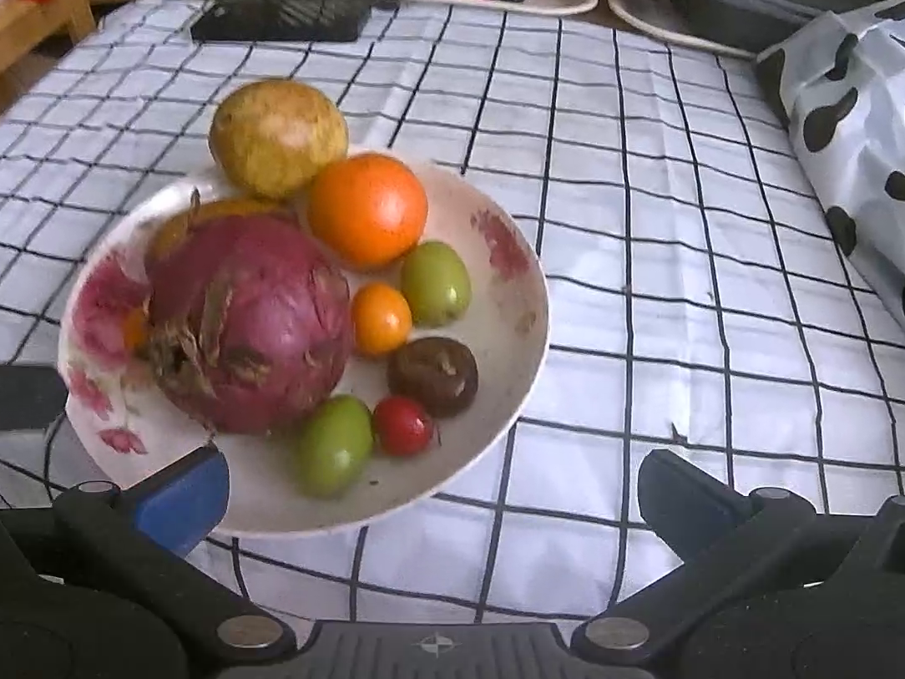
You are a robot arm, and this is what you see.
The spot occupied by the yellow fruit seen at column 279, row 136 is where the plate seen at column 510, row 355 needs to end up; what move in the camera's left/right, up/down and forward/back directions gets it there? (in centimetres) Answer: 9.4 cm left, 9.0 cm up, 1.1 cm forward
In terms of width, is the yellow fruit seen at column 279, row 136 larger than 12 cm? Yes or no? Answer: no
